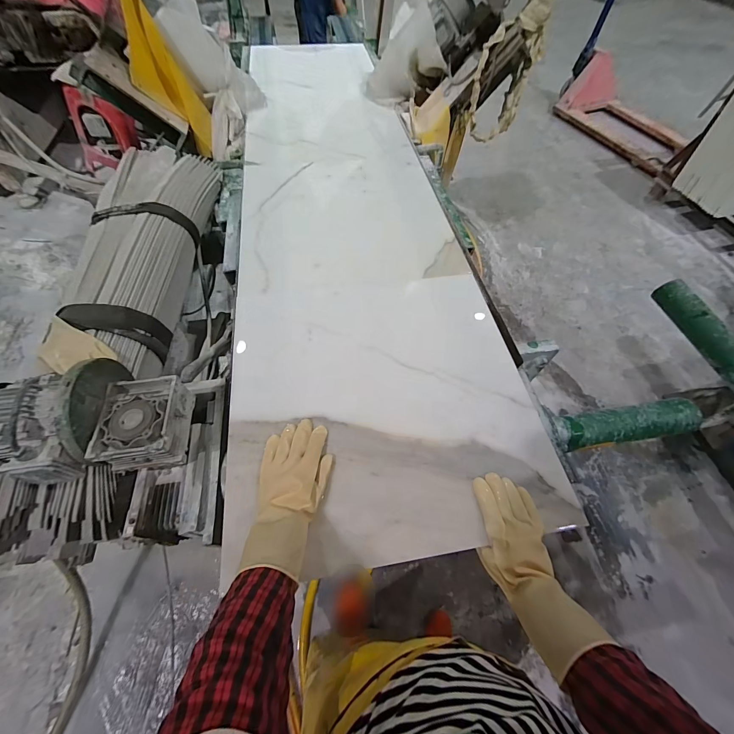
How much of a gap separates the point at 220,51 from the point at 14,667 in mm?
2131

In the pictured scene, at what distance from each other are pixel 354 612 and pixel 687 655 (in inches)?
43.52

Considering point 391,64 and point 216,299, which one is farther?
point 216,299

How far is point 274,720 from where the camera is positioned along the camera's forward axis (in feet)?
0.836

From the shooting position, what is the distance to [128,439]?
538 mm

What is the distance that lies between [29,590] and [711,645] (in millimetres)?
2242

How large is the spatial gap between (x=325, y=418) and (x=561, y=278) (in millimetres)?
1916

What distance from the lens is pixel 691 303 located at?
0.980 meters

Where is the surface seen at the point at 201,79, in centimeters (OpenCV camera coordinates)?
(-60.7, -105.6, 117.6)

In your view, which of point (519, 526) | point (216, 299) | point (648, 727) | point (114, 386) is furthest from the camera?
point (216, 299)

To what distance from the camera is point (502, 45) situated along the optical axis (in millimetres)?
1139

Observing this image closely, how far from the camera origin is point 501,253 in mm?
2029

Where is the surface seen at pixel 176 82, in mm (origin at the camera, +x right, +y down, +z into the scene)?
(-681, -1016, 1148)

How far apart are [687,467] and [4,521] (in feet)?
7.296

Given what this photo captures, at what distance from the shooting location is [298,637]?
1.032 metres

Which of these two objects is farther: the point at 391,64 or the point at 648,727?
the point at 391,64

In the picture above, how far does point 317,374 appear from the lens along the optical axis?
68.6cm

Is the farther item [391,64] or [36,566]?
[391,64]

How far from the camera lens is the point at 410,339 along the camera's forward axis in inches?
29.58

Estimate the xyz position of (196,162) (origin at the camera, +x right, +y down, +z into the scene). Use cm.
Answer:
(-60.0, -71.8, 112.8)

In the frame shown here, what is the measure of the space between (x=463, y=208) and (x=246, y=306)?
79.40 inches

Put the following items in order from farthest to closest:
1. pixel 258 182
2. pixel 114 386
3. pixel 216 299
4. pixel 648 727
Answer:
pixel 216 299
pixel 258 182
pixel 114 386
pixel 648 727

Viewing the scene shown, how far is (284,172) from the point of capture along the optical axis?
3.492 ft
